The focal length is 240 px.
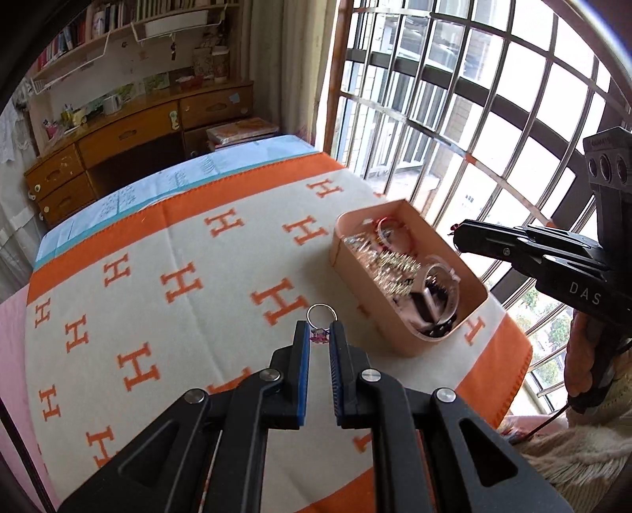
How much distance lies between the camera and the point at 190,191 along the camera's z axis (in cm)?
35.9

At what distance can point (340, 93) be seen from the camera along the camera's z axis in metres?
0.784

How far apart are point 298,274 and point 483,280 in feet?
2.056

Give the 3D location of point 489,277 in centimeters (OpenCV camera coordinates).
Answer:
(53.6, 3.0, 60.2)

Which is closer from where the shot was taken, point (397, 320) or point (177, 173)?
point (397, 320)

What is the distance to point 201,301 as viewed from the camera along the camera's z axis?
0.791 ft

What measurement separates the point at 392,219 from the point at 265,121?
2.714 ft

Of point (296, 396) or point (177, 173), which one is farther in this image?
point (177, 173)

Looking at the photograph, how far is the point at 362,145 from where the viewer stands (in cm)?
91.6

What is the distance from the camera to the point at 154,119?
27.83 inches

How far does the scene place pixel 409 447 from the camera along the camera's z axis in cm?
4.6

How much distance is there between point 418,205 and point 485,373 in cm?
64.0

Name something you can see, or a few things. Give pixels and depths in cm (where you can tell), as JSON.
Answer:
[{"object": "pink jewelry tray", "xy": [399, 343], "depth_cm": 21.7}, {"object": "cream blanket", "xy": [196, 315], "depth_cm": 23.0}, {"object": "pink-stoned ring", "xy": [321, 321]}]

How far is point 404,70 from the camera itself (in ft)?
1.751

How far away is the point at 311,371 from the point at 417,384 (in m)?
0.108

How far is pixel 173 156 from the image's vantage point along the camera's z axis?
2.913ft

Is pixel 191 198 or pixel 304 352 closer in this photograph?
pixel 304 352

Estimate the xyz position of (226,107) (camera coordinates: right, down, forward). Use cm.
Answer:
(-39.4, -71.6, 85.7)
